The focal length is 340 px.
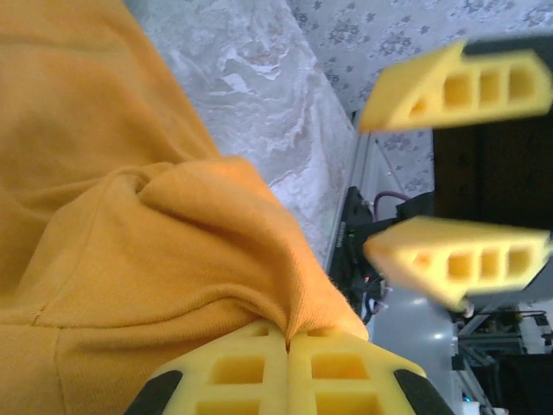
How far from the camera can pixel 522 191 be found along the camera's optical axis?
144 millimetres

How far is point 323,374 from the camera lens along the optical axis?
0.072 m

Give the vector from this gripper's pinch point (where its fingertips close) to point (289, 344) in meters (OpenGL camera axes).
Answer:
(0.001, 0.005, 0.020)

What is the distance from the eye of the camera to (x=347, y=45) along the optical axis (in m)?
0.566

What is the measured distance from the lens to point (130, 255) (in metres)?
0.107

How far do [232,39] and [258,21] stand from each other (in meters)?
0.076

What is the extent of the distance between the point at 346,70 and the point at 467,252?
0.542 meters

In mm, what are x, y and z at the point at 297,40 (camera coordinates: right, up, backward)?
(23, 233, -468)

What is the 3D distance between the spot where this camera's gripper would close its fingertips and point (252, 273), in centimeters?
1.9

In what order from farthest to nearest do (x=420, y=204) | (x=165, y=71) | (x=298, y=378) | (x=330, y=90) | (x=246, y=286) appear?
1. (x=330, y=90)
2. (x=420, y=204)
3. (x=165, y=71)
4. (x=246, y=286)
5. (x=298, y=378)

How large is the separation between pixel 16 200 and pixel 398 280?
0.533 ft

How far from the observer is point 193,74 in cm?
27.7

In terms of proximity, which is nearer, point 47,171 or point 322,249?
point 47,171

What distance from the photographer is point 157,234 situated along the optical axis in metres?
0.107

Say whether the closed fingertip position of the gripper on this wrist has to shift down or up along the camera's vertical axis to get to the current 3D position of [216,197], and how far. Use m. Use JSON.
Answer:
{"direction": "up", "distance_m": 0.038}

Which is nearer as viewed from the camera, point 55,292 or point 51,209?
point 55,292

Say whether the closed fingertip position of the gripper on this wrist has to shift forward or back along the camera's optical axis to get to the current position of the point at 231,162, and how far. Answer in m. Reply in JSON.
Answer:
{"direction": "forward", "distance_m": 0.032}

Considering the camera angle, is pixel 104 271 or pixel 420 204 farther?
pixel 420 204

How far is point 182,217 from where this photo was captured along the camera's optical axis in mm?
108

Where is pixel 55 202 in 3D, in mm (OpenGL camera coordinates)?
(-104, 2, -155)

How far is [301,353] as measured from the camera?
0.069m

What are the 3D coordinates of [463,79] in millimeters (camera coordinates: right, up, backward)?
(60, 42, -111)

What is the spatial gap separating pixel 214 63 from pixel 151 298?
258 millimetres

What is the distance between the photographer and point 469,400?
2.396 feet

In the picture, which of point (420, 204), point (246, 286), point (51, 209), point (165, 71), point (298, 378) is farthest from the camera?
point (420, 204)

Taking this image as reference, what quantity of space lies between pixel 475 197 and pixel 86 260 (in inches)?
6.63
